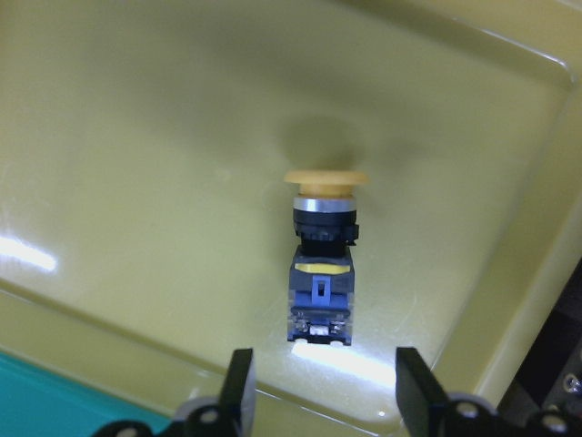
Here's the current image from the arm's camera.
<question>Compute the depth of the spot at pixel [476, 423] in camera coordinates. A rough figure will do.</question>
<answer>10cm.</answer>
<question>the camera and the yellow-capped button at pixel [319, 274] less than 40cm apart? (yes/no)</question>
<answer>Yes.</answer>
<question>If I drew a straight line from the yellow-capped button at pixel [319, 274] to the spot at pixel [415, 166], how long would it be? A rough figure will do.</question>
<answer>7cm.</answer>
